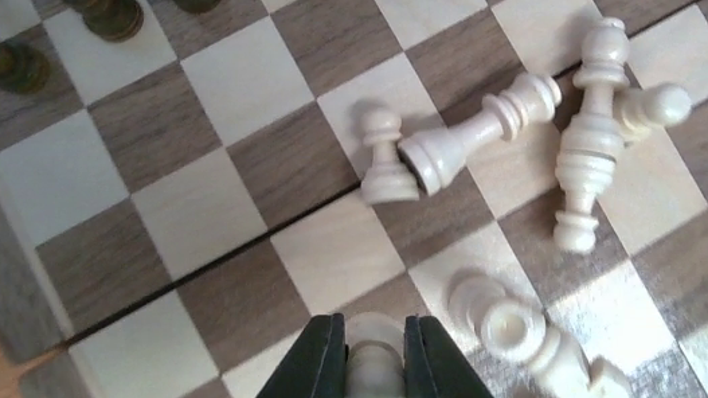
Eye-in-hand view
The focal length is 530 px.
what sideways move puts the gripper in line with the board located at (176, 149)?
5.9 cm left.
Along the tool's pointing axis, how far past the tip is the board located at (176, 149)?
6.9 cm.
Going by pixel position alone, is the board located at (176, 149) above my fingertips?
Yes.
